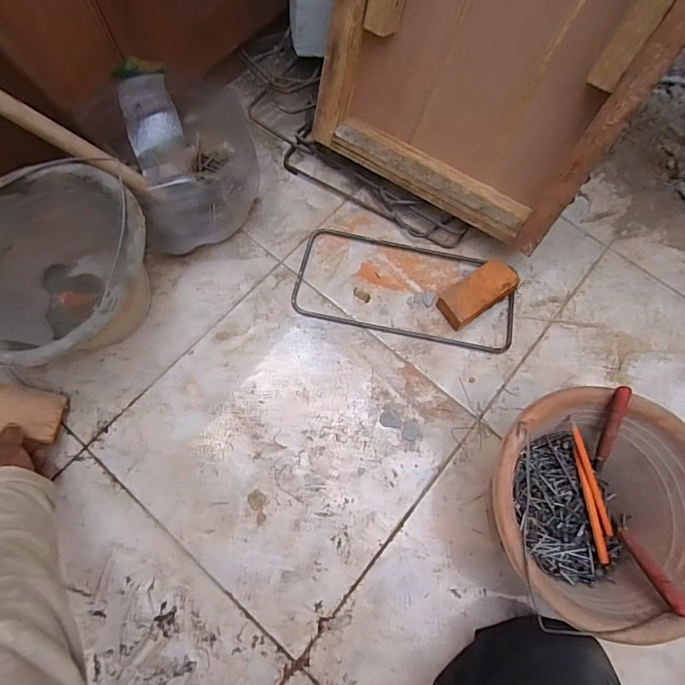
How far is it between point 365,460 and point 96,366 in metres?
0.418

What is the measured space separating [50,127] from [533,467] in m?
0.741

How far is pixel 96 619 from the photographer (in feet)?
1.886

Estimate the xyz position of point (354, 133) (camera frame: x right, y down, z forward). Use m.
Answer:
(0.019, -0.338, 0.739)

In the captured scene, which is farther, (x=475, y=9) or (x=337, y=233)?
(x=337, y=233)

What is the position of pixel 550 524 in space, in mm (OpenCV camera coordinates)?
(255, 223, 561)

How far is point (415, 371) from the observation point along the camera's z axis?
27.65 inches

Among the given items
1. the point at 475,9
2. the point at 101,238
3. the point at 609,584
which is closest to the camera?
the point at 609,584

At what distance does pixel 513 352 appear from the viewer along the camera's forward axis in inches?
28.09

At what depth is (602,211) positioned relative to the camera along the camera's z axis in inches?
31.69

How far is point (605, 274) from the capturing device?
767mm

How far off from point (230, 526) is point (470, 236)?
0.588 m

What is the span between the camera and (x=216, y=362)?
68.8cm

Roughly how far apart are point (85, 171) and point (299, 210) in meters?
0.329

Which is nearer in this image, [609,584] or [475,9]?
[609,584]

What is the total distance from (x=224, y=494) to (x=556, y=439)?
0.446 m

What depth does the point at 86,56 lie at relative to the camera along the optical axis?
617 mm

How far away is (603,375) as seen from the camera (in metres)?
0.702

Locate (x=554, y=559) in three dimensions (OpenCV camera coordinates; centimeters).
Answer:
(25.5, 26.0, 54.9)

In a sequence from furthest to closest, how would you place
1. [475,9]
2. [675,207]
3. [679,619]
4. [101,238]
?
[675,207], [101,238], [475,9], [679,619]

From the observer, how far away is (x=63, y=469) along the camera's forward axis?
0.627 meters

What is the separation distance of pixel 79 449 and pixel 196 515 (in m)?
0.192

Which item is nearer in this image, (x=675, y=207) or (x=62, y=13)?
(x=62, y=13)
